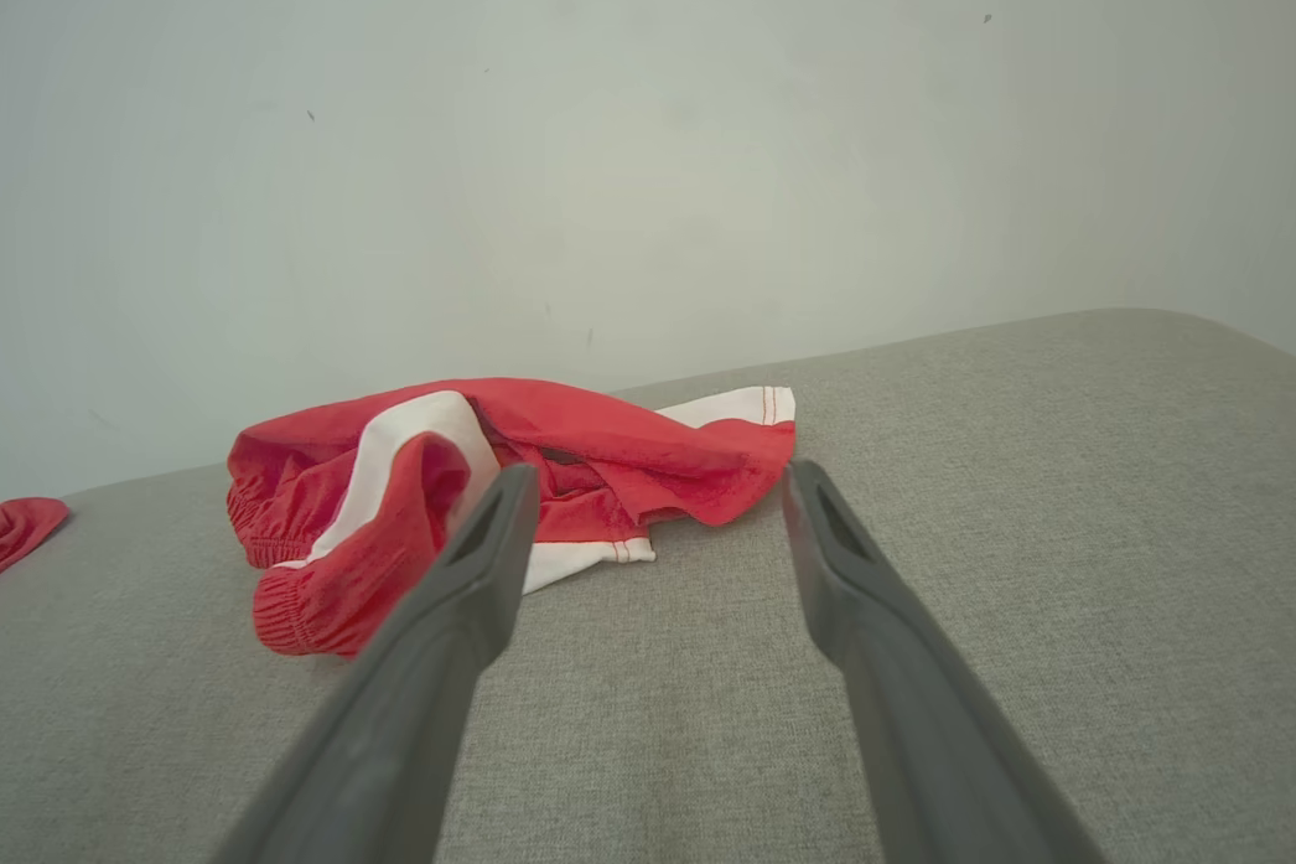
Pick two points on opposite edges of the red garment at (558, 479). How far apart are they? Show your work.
Actual size ≈ 29.2 cm
Opposite edges: (245, 551), (794, 425)
Size in pixels = sqrt((794 - 245)^2 + (551 - 425)^2) = 563 px
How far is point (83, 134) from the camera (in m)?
0.544
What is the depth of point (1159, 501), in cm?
25.4
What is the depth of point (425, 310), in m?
0.621
